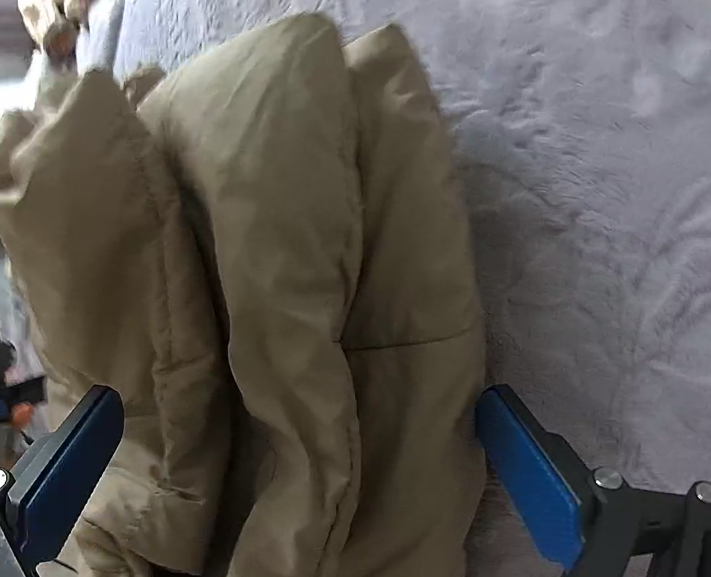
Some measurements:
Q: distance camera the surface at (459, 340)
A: Around 123 mm
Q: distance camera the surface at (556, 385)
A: Around 127 mm
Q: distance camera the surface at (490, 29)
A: Around 127 mm
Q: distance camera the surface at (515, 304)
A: Around 136 mm
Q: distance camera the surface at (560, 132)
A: Around 117 mm
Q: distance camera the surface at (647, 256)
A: Around 103 mm
